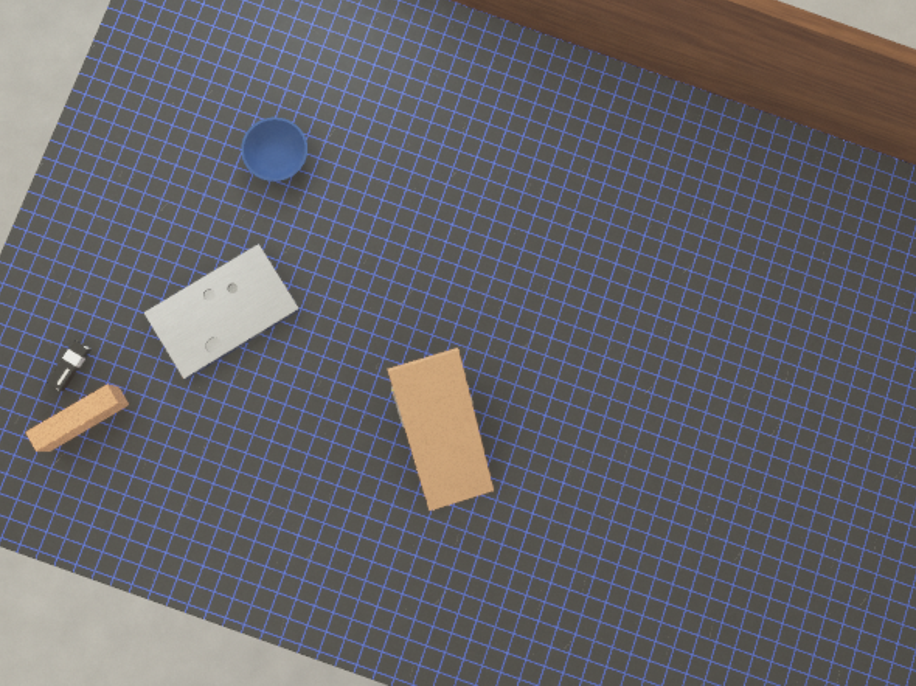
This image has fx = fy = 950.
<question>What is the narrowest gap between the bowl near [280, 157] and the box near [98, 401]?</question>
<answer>296 millimeters.</answer>
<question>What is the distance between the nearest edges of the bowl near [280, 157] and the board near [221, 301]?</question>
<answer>76 millimeters.</answer>
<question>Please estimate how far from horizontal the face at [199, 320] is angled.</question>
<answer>0°.</answer>
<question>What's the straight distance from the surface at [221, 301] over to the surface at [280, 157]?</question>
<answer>192 millimeters.</answer>
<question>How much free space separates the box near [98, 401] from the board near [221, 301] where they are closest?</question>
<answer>70 millimeters.</answer>
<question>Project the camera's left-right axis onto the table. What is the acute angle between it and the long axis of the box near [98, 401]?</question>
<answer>32°.</answer>
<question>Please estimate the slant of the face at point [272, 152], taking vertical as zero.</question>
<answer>90°.</answer>
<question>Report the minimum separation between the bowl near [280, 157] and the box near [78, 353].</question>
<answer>281 millimeters.</answer>
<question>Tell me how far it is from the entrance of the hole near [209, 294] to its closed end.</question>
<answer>4 millimeters.</answer>
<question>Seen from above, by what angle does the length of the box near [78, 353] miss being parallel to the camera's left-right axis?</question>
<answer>59°.</answer>
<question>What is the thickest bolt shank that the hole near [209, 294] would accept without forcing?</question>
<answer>14 millimeters.</answer>
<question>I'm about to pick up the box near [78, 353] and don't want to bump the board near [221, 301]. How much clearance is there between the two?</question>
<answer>75 millimeters.</answer>
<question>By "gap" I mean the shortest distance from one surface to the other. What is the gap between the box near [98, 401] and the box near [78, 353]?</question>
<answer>28 millimeters.</answer>
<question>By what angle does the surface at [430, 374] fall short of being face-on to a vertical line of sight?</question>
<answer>35°.</answer>
